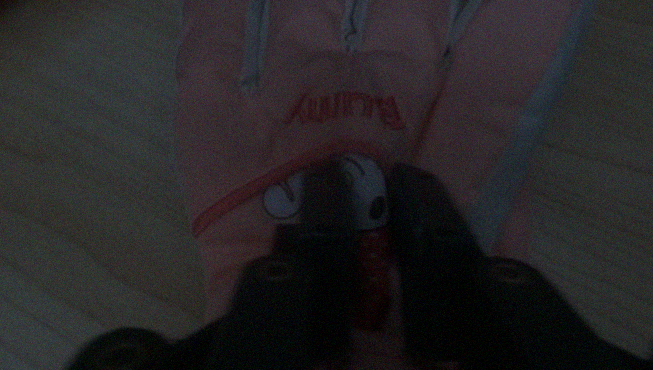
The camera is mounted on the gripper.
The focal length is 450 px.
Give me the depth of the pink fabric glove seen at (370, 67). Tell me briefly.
Approximately 3.8 inches.
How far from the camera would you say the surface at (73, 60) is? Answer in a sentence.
The camera is 5.5 inches from the surface at (73, 60).
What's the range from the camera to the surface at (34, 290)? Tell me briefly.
About 4.6 inches from the camera.
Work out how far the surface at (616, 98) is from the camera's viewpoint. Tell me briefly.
Looks like 6.3 inches.
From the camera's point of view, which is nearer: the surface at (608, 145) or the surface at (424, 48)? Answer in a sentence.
I'd say the surface at (424, 48).
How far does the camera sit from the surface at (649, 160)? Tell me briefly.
Close to 6.1 inches.
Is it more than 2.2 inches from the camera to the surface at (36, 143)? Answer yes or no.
yes
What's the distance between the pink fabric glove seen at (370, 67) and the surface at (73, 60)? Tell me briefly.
Looks like 4.0 inches.
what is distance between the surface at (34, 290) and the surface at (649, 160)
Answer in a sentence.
My estimate is 7.7 inches.
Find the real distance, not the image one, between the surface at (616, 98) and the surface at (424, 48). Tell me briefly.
Somewhere around 4.0 inches.
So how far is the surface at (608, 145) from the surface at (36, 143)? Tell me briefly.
Just about 7.2 inches.
